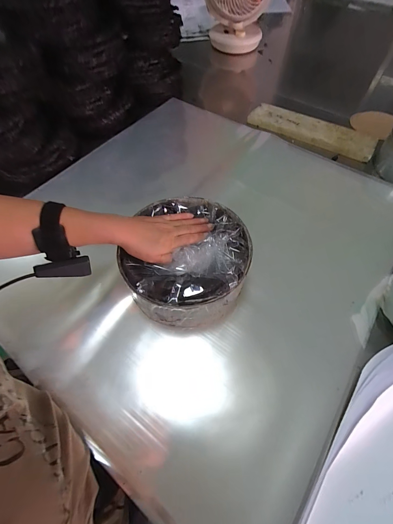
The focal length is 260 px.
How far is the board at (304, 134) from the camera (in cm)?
70.2
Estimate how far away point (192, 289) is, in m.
0.38
